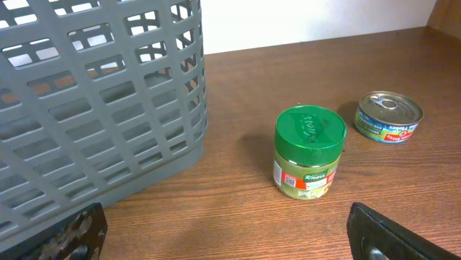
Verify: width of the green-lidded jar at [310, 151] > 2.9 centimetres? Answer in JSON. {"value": true}
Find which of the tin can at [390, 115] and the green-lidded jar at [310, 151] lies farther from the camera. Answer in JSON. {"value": "tin can"}
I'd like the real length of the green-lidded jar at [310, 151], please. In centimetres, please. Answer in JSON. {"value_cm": 10.0}
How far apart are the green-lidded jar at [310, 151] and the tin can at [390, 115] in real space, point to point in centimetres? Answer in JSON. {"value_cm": 17.6}
